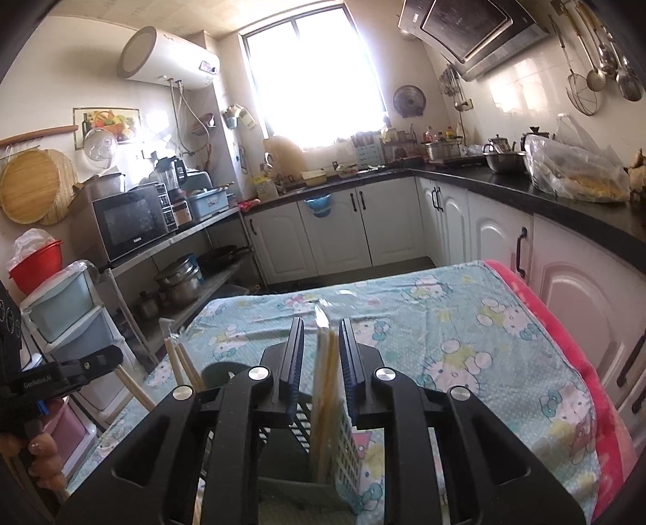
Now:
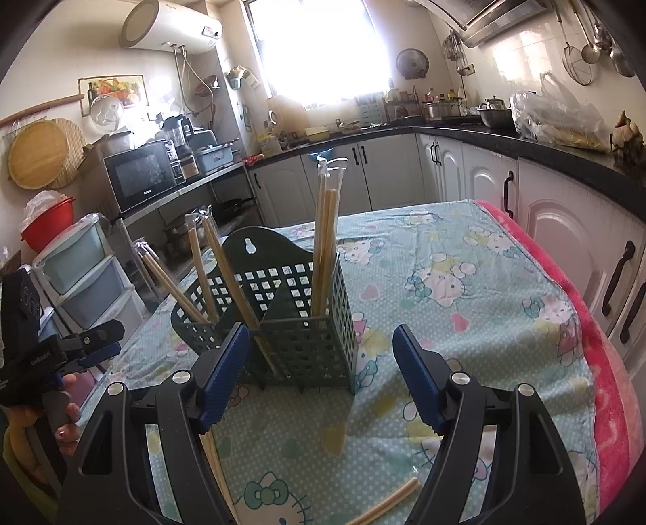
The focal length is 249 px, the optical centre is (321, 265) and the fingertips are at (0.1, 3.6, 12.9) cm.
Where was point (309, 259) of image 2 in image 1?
[304, 401]
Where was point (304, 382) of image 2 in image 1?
[304, 503]
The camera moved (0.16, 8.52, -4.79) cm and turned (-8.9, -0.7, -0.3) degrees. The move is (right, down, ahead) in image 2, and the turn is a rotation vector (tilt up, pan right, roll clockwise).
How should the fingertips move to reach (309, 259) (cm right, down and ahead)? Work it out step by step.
Same point in image 1: (304, 401)
Lens distortion: too large to triangulate
Estimated depth ≈ 24.0 cm
Right of the camera = (x - centre x) · depth / focal length = (309 - 321) · 24.0 / 249 = -1.2 cm
Down from the camera = (y - centre y) · depth / focal length = (259 - 265) · 24.0 / 249 = -0.6 cm
From the fingertips = (right, down, depth) - fingertips = (-1.2, -0.6, 24.0) - (0.1, 3.6, 12.9) = (-1.3, -4.2, 11.1) cm
Between the fingers? no
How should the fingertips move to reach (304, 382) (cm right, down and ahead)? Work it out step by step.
Same point in image 1: (304, 503)
Lens distortion: too large to triangulate
Estimated depth ≈ 24.2 cm
Right of the camera ≈ -1.7 cm
Down from the camera ≈ 12.3 cm
From the fingertips = (right, down, depth) - fingertips = (-1.7, 12.3, 24.2) - (0.1, 3.6, 12.9) = (-1.8, 8.7, 11.3) cm
Between the fingers? no
